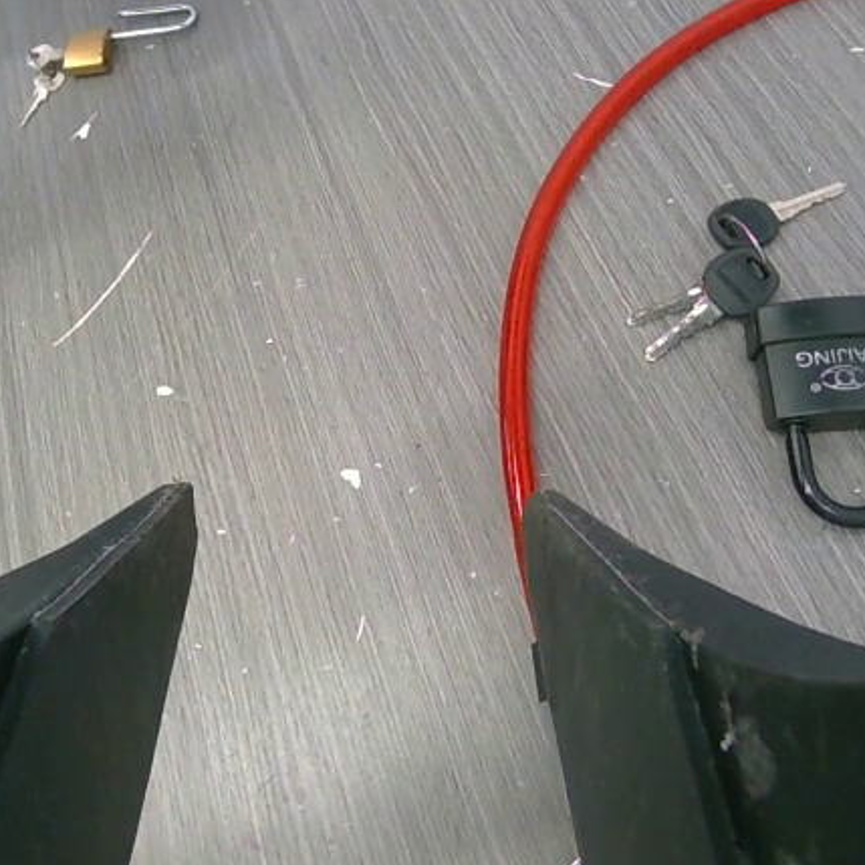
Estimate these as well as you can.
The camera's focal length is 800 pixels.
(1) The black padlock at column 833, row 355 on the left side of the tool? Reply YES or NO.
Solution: NO.
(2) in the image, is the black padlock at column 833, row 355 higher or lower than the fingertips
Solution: Higher.
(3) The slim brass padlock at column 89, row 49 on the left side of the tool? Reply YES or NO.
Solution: YES.
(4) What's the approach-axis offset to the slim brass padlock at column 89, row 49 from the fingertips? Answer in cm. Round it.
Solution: 39 cm.
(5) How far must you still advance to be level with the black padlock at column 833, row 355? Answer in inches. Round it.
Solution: 5 in.
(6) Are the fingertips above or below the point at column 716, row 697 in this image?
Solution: Above.
